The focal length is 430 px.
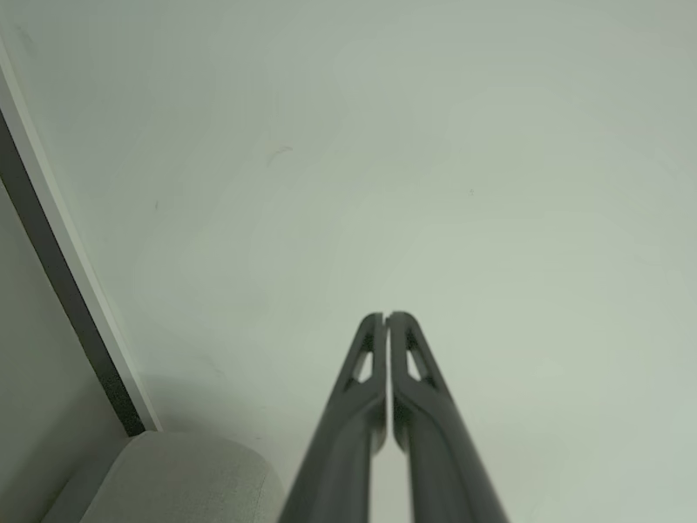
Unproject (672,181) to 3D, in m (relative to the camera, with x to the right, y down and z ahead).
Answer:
(0.382, -0.095, 0.476)

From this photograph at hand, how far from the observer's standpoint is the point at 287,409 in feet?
2.616

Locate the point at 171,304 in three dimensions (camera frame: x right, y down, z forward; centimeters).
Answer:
(-27.6, 6.8, 68.0)

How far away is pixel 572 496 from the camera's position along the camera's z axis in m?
0.725

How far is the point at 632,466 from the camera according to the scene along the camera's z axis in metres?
0.702

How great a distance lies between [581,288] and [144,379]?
747 millimetres

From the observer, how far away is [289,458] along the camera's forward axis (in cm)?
88.2

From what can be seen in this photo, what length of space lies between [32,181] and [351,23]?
0.460m

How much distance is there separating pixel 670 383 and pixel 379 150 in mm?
588

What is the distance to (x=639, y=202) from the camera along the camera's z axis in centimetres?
49.6

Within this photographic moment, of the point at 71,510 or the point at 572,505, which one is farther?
the point at 572,505

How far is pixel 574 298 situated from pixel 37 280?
75.1 cm

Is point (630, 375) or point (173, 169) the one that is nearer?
point (173, 169)

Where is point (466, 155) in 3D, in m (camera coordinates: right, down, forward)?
(0.137, -0.123, 0.489)

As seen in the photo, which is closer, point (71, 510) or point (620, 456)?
point (71, 510)

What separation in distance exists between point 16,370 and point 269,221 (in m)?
0.387

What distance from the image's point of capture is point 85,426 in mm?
701

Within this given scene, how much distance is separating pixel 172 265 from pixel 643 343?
0.706 meters

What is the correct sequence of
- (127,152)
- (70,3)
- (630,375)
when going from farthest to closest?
1. (630,375)
2. (127,152)
3. (70,3)

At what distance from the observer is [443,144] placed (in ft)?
1.587

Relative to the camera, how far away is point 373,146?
494 mm

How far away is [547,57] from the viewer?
1.382 feet

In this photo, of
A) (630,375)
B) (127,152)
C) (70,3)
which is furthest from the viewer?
(630,375)
